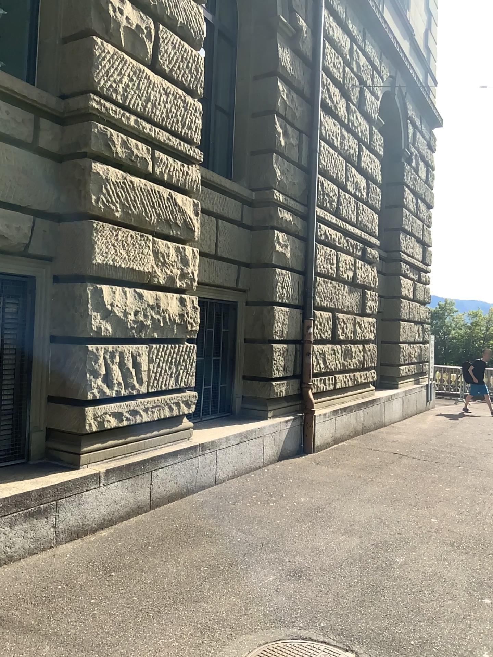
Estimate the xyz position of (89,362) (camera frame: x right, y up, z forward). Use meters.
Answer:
(-1.29, -0.34, 4.55)

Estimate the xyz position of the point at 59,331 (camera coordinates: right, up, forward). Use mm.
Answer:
(-1570, -82, 4621)

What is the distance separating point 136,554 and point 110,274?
2.23 m

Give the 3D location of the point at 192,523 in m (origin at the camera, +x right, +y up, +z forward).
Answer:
(-0.45, -1.71, 4.63)

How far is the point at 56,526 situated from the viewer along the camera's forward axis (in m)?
4.01

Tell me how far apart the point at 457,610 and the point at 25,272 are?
12.8ft

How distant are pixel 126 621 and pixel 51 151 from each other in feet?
11.7

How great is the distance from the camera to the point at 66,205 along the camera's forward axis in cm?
463

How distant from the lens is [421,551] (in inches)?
172

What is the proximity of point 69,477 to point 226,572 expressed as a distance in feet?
4.49

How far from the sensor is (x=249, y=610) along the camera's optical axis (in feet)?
10.8

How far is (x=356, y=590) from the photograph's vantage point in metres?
3.67

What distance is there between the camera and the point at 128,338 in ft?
16.1

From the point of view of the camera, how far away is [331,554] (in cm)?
424

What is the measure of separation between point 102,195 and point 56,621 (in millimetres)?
3130

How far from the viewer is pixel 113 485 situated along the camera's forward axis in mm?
4555

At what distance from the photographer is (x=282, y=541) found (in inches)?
174
